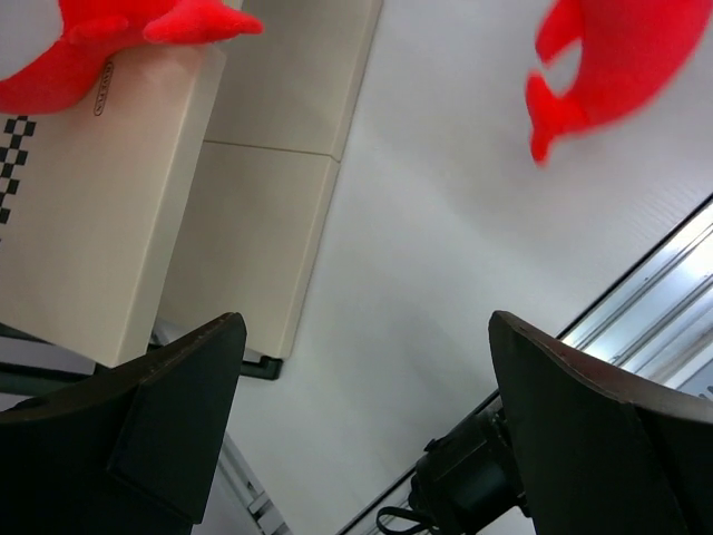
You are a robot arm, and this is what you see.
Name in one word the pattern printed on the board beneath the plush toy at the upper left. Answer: Checkered
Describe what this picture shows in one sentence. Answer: A dark two-fingered gripper is held above a white surface with two red-and-white plush toys, one of them on a raised cream-coloured board with a black-and-white checkered pattern.
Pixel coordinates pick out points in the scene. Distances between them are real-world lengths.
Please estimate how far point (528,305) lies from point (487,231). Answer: ~8.3 centimeters
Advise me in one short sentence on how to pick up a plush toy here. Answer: Close the gripper gently around the middle of its soft body and lift.
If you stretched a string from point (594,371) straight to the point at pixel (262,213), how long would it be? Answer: ~44.9 centimeters
